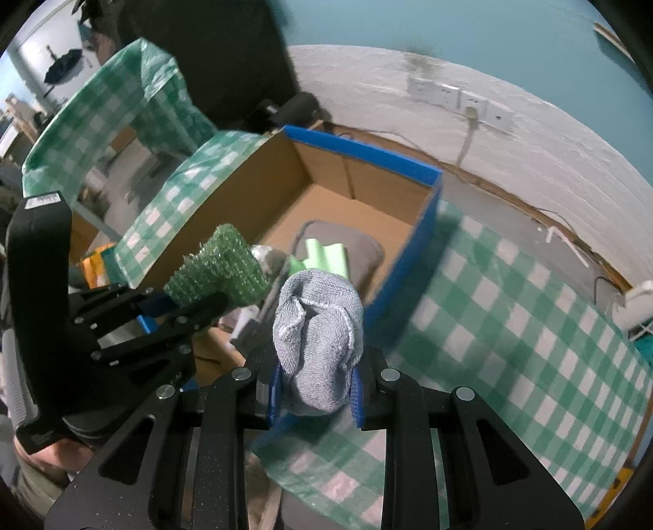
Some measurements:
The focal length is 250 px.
In the camera's frame, what displacement brings the grey knitted cloth at <318, 321> to where the green scouring cloth at <225, 266> is? Give left/right, up/down and forward/back. In cm, please. Positive means right and down and forward. Return JSON. -> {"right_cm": -7.1, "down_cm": -2.0, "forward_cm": 9.4}
Can you confirm whether the grey knitted cloth at <318, 321> is narrower than 6 centimetres? Return JSON. -> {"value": true}
